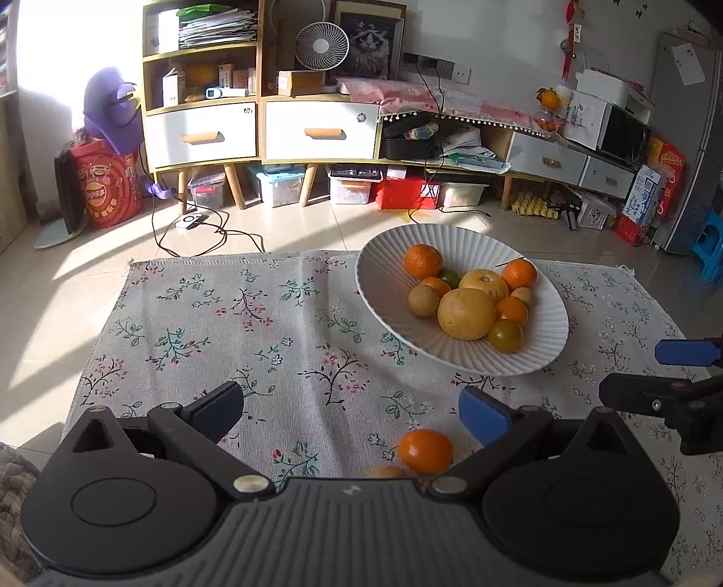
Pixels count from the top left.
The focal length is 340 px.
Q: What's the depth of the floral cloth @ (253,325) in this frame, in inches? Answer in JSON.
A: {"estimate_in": 10.8}
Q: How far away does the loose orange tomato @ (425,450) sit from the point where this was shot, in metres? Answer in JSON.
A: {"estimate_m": 0.191}
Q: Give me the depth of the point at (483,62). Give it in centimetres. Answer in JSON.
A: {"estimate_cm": 106.5}
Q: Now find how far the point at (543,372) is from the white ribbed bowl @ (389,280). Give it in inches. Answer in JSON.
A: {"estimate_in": 6.6}
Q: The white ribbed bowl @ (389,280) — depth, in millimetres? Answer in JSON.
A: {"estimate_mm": 308}
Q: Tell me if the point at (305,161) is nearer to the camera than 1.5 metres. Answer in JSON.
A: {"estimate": true}
